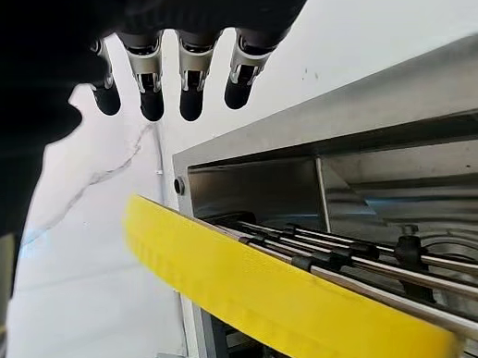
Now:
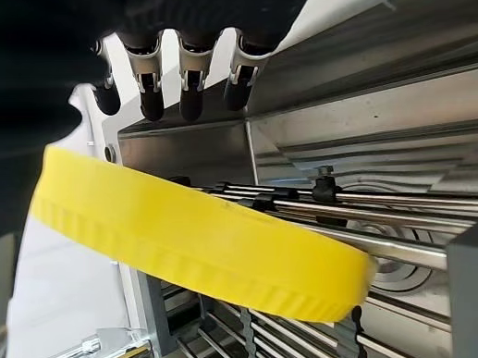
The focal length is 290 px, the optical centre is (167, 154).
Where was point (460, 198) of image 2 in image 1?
out of view
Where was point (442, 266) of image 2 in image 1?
out of view
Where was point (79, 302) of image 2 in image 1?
[137, 321]
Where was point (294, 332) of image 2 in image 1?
out of view
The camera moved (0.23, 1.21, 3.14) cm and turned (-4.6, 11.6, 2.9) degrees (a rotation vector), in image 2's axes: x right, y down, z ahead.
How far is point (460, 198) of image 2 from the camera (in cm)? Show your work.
Same point in image 1: out of view, so can't triangulate
Depth by eye ~ 14.8 cm
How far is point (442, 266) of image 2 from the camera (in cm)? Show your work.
Same point in image 1: out of view, so can't triangulate
Depth by eye ~ 11.4 cm
